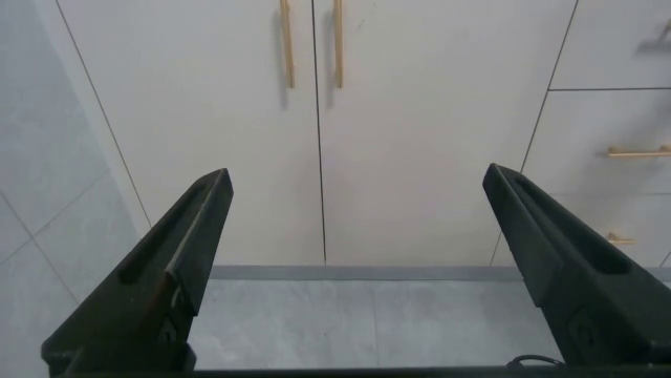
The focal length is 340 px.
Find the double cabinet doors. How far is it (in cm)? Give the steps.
Location: (315, 138)
Endpoints: (113, 132), (532, 132)
Size in pixels = 532 - 113 = 419 px
Actual size ≈ 80.6 cm
Depth = focal length * actual size / size in pixels = 340 * 80.6 / 419 = 65.4 cm
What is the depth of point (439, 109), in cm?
62.5
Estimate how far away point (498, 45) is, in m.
0.560
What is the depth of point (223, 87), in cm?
60.5
